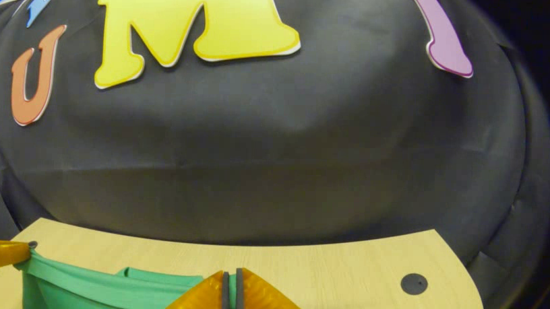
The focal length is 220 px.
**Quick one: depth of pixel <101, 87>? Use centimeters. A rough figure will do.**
Looks like 28 centimeters.

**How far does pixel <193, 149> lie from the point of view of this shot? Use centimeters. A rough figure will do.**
30 centimeters from the camera.

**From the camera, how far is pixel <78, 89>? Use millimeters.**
Its depth is about 275 millimeters.

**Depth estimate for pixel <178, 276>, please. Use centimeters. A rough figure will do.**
Estimated at 27 centimeters.

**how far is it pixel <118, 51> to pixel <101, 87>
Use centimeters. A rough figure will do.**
I get 8 centimeters.

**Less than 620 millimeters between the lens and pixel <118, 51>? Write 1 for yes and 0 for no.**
1

